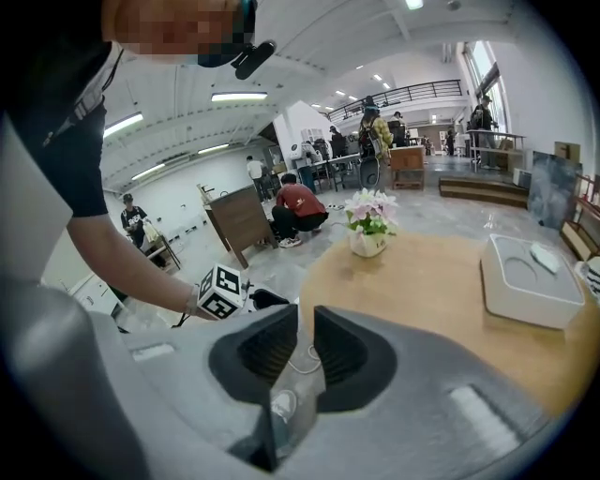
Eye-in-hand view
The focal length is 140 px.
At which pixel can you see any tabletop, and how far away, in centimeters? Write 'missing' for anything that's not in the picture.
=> column 422, row 282, 28 centimetres
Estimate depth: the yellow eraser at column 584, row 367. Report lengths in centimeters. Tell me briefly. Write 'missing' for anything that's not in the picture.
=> missing
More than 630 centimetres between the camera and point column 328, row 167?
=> no
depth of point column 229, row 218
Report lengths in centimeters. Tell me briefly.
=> Point column 229, row 218 has a depth from the camera of 126 centimetres.
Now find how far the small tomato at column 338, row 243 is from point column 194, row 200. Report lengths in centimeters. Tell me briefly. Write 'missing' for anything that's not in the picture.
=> missing
